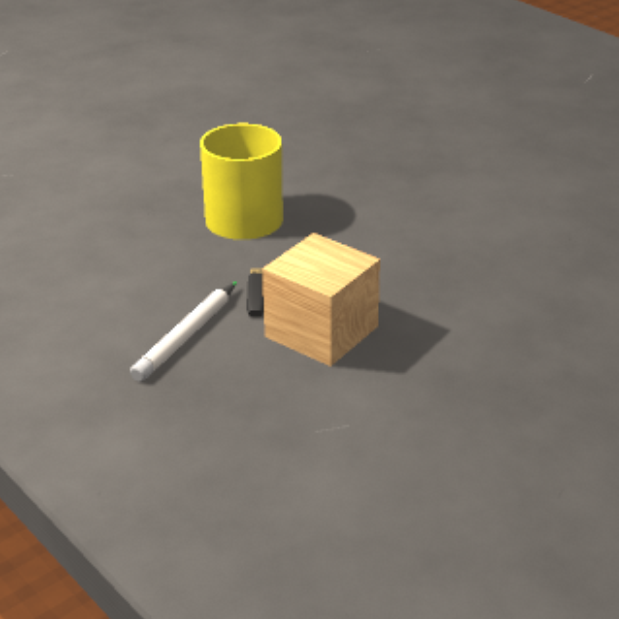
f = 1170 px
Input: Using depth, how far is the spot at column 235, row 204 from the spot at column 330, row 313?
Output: 137 mm
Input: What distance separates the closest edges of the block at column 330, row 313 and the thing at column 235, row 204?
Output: 74 mm
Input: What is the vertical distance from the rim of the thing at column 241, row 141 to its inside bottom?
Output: 47 mm
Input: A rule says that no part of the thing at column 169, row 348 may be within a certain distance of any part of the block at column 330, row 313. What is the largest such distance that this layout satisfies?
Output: 33 mm
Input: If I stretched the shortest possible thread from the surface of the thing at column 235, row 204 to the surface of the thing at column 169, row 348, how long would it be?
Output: 53 mm
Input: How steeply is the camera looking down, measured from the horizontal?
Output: 35 deg
